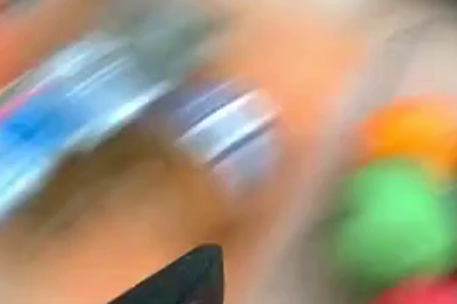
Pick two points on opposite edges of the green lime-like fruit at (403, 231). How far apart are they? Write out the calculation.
Actual size ≈ 7.4 cm
Endpoints: (403, 159), (403, 279)
Size in the image = 279 − 159 = 120 px
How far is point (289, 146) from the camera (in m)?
0.42
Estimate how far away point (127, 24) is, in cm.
35.6
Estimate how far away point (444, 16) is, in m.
0.61
